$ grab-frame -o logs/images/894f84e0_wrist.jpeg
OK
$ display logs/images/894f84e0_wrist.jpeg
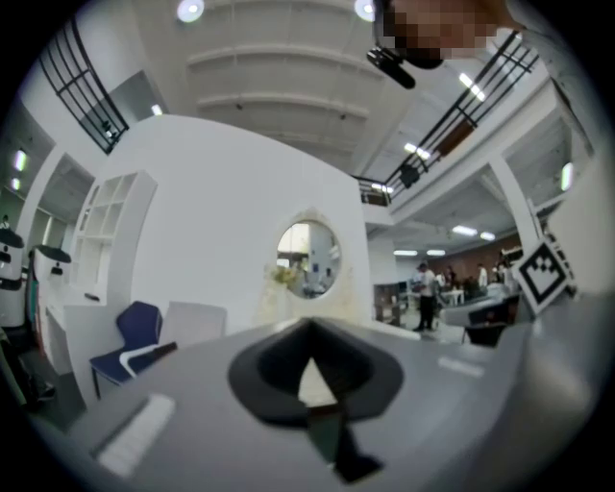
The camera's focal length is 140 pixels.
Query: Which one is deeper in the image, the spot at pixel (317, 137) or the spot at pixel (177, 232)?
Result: spot at pixel (317, 137)
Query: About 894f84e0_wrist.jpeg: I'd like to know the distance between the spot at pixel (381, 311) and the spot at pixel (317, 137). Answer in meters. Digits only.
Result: 6.04
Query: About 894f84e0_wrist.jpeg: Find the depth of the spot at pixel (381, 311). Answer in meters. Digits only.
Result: 3.67
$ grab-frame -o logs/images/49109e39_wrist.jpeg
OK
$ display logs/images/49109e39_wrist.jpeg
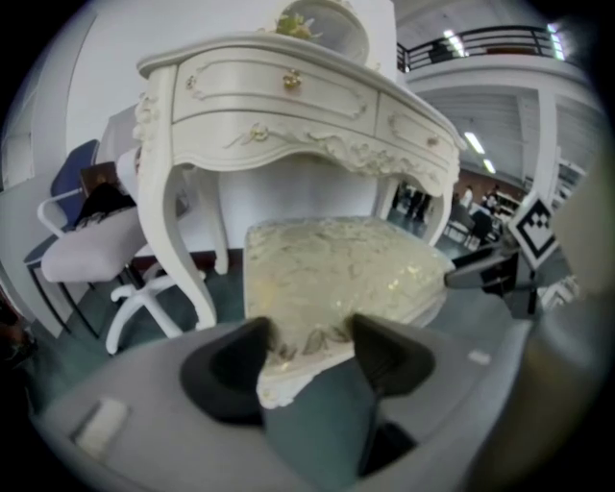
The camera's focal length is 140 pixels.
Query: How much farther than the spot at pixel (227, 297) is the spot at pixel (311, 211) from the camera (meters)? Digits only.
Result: 0.19
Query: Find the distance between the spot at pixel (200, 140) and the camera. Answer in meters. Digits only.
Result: 0.17
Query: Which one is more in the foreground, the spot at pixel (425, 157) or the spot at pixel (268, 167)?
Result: spot at pixel (425, 157)
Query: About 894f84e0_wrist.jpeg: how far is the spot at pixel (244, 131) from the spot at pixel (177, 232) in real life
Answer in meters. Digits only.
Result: 1.25
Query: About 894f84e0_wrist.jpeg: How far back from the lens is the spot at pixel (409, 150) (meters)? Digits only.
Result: 3.96
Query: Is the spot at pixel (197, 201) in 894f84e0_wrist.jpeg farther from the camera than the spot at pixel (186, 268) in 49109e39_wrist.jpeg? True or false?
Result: true
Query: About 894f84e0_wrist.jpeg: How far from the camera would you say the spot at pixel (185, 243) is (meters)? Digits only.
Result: 0.88
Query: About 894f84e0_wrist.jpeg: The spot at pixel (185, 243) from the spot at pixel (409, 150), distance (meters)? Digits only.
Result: 6.38
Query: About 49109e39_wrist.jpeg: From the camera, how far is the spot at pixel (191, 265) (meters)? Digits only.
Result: 0.30
